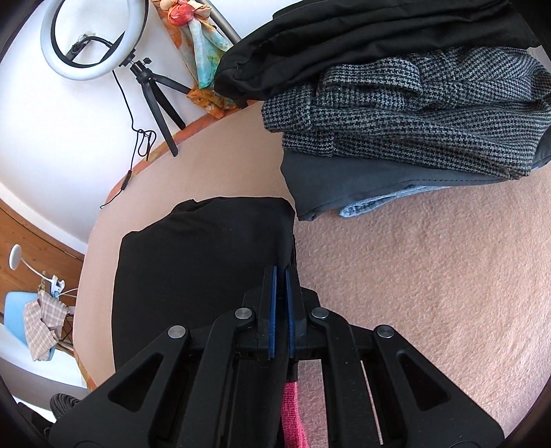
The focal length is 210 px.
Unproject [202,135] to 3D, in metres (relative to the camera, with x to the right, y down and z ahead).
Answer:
(-0.132, -0.149, 0.347)

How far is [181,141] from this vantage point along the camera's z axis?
1.312ft

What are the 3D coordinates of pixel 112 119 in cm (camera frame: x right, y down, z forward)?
(-41.2, -25.1, 37.4)

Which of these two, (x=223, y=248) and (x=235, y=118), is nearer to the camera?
(x=223, y=248)

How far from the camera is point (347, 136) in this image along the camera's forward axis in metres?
0.102

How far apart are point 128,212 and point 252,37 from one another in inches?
17.19

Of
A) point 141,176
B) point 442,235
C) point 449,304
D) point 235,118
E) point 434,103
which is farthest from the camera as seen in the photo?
point 141,176

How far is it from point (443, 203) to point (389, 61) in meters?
0.104

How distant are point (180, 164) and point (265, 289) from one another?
0.320m

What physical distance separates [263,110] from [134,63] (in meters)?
0.358

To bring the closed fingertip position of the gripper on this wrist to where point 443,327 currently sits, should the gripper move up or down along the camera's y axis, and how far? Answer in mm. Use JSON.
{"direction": "down", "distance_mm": 28}

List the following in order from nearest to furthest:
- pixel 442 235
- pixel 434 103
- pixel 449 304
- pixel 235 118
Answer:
pixel 434 103, pixel 449 304, pixel 442 235, pixel 235 118

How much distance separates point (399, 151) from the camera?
3.50 inches

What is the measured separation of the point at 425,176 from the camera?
87 mm

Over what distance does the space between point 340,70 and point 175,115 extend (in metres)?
0.438

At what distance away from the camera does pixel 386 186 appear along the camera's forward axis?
0.098 m

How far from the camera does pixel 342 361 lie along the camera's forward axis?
1.97 inches

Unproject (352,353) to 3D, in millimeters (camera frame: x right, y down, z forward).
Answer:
(24, 41, 53)

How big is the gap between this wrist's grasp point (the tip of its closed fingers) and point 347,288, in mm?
47

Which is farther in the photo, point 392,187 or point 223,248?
point 223,248

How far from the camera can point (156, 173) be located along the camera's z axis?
1.253ft

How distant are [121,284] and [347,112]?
20.5cm

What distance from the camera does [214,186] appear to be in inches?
9.79

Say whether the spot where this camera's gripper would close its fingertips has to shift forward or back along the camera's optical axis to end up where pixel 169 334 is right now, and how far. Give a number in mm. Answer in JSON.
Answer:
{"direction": "back", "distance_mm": 72}

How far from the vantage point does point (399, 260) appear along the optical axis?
121 mm

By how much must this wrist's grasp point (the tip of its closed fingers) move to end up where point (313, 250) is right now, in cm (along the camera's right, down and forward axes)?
(2.7, -1.3, 2.5)
